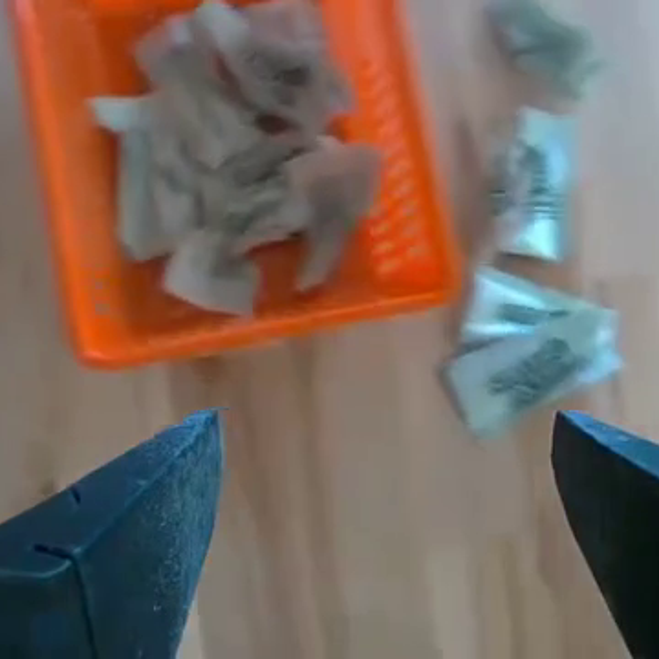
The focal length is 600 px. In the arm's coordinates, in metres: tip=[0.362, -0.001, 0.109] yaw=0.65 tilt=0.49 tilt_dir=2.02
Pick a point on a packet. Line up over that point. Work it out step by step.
Packet: pixel (546, 46)
Where the gripper would land: (331, 416)
Offset right in the picture ≈ 0.088 m
Offset up in the picture ≈ 0.150 m
Picture right, in the arm's axes = (cos(yaw), sin(yaw)) = (cos(0.65), sin(0.65)) = (0.796, 0.605)
Picture up, in the arm's axes = (-sin(yaw), cos(yaw)) = (-0.605, 0.796)
Move = offset right · picture right + offset up · picture up = 0.088 · (0.796, 0.605) + 0.150 · (-0.605, 0.796) = (-0.021, 0.173) m
Target = tip + move = (0.362, -0.001) + (-0.021, 0.173) = (0.341, 0.172) m
Length of the move = √((-0.021)² + 0.173²) = 0.174 m
Lined up already (within 0.02 m)? 0.174 ≥ 0.02, so no
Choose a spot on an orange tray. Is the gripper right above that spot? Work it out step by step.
Orange tray: pixel (132, 326)
Where the gripper would land: (331, 416)
Offset right in the picture ≈ -0.071 m
Offset up in the picture ≈ 0.031 m
Picture right, in the arm's axes = (cos(yaw), sin(yaw)) = (cos(0.65), sin(0.65)) = (0.796, 0.605)
Picture up, in the arm's axes = (-sin(yaw), cos(yaw)) = (-0.605, 0.796)
Move = offset right · picture right + offset up · picture up = -0.071 · (0.796, 0.605) + 0.031 · (-0.605, 0.796) = (-0.075, -0.018) m
Target = tip + move = (0.362, -0.001) + (-0.075, -0.018) = (0.287, -0.019) m
Length of the move = √((-0.075)² + (-0.018)²) = 0.077 m
Lined up (within 0.02 m)? 0.077 ≥ 0.02, so no
